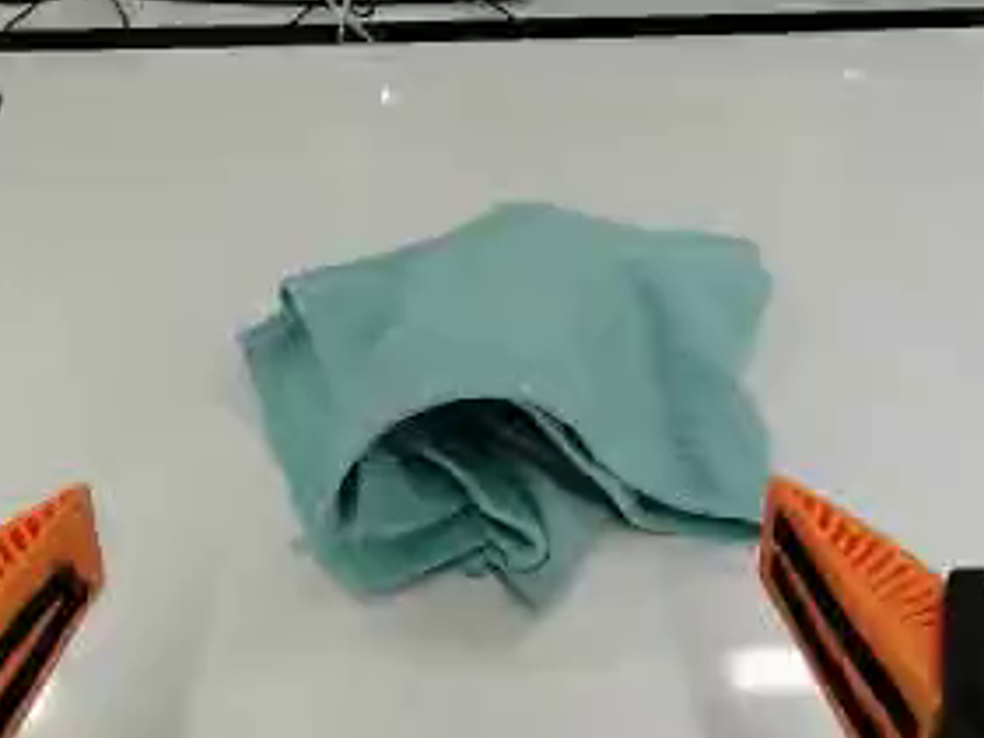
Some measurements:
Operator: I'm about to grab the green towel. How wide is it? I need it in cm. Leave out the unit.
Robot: 19.0
